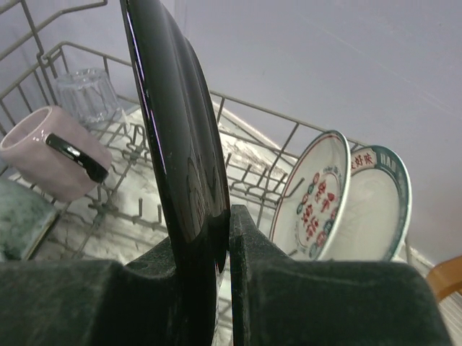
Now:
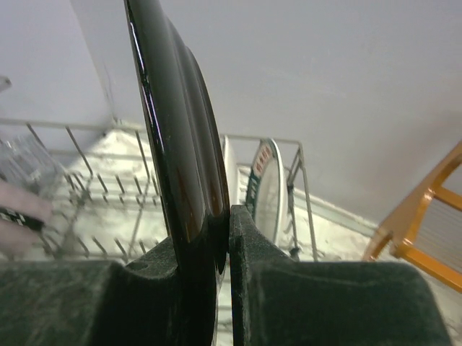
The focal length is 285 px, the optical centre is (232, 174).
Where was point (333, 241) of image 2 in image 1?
hidden
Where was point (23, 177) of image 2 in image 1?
[85, 116]
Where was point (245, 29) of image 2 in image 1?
[381, 16]
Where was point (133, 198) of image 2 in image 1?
hidden
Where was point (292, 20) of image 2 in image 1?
[450, 18]
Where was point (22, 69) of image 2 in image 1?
out of view
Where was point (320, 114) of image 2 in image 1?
[425, 133]
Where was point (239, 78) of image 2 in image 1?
[344, 70]
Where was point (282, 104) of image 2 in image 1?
[384, 111]
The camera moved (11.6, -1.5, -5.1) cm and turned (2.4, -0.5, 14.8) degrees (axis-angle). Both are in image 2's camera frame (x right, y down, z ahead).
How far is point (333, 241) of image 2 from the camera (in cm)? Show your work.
In image 1: hidden, so can't triangulate
Depth by eye ≈ 52.7 cm
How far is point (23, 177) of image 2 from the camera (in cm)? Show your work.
In image 1: (85, 116)
Lens distortion: small
Without the rotation = (85, 116) rotated by (-2.4, 0.5, -14.8) degrees = (81, 167)
Disparity in x = 81 - 23 = 58 px
Pixels from centre = 81 - 232 = -151 px
Depth = (focal length · move right - pixels from centre · move ahead) / disparity = (285 · 11.6 - (-151) · (-5.1)) / 58 = (3306 - 770.1) / 58 = 2535.9 / 58 = 43.7 cm
